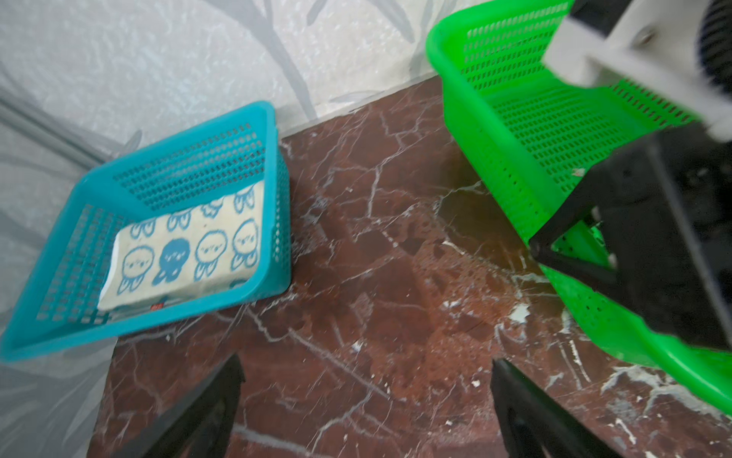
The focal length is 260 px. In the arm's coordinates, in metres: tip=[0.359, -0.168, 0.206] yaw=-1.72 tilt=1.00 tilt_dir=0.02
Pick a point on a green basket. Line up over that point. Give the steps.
Green basket: at (532, 128)
Going straight down, the gripper lands at: (411, 381)
Gap right in the image ≈ 0.174 m
Gap up in the image ≈ 0.251 m
Image right, in the arm's axes = (cos(yaw), sin(yaw)) = (cos(-1.72), sin(-1.72)) = (-0.149, -0.989)
Image up, in the arm's axes = (-sin(yaw), cos(yaw)) = (0.989, -0.149)
Move = gap right × image right + gap up × image up = 0.174 × (-0.149, -0.989) + 0.251 × (0.989, -0.149) = (0.222, -0.209) m
Goal = tip + move = (0.359, -0.168) + (0.222, -0.209) = (0.581, -0.377) m
Distance to move = √(0.222² + (-0.209)²) = 0.305 m
Lined up already (within 0.02 m)? 0.305 ≥ 0.02, so no
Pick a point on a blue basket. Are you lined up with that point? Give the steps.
Blue basket: at (202, 164)
Going straight down, the gripper lands at: (411, 381)
Gap right in the image ≈ -0.299 m
Gap up in the image ≈ 0.285 m
Image right, in the arm's axes = (cos(yaw), sin(yaw)) = (cos(-1.72), sin(-1.72)) = (-0.149, -0.989)
Image up, in the arm's axes = (-sin(yaw), cos(yaw)) = (0.989, -0.149)
Move = gap right × image right + gap up × image up = -0.299 × (-0.149, -0.989) + 0.285 × (0.989, -0.149) = (0.326, 0.253) m
Goal = tip + move = (0.359, -0.168) + (0.326, 0.253) = (0.685, 0.085) m
Distance to move = √(0.326² + 0.253²) = 0.413 m
Lined up (within 0.02 m)? 0.413 ≥ 0.02, so no
